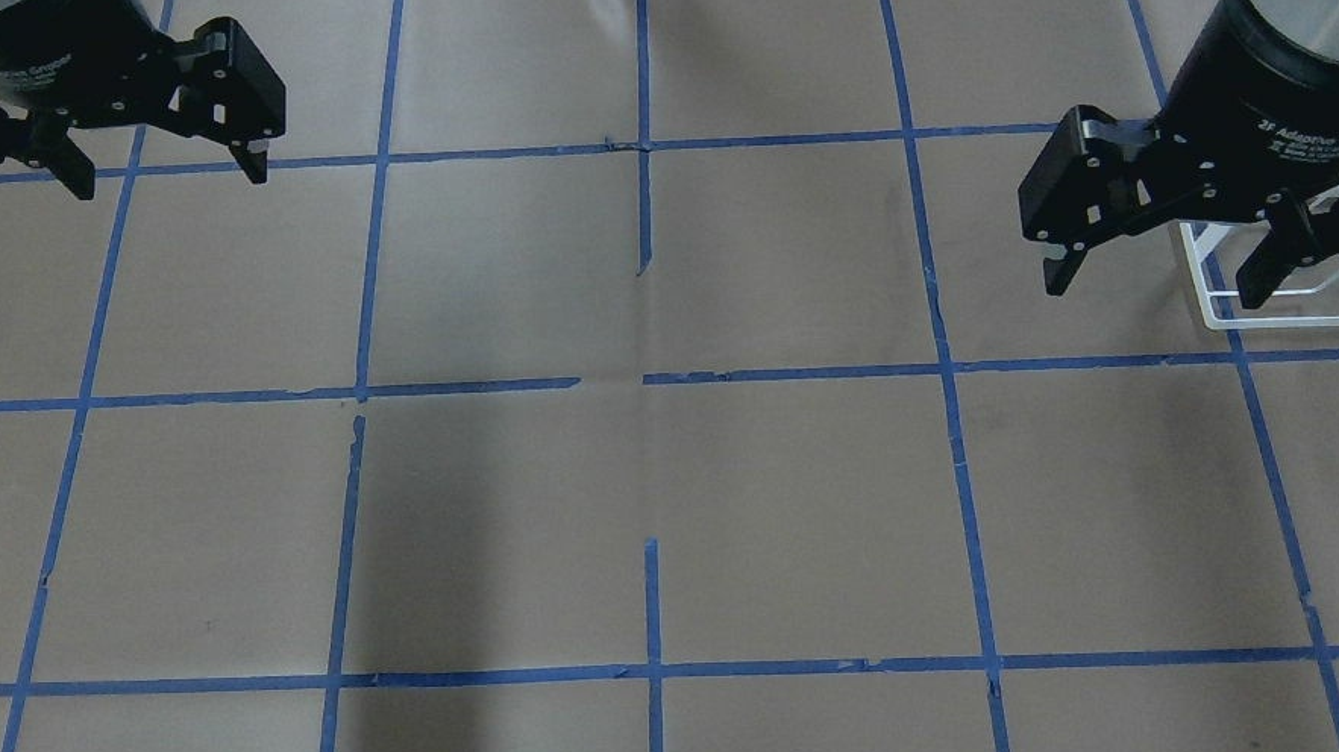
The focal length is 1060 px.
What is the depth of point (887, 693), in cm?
77.0
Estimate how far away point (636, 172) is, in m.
0.97
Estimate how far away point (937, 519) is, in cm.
82.2
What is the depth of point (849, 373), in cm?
87.3
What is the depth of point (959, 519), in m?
0.82
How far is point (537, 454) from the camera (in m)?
0.86
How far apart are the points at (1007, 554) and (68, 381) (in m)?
0.79
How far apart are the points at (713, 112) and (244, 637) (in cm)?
61.2
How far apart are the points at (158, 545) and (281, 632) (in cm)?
13.3
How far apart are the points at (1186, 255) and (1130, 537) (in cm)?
26.4
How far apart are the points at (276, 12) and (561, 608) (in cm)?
69.2
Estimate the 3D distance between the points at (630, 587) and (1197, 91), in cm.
53.1
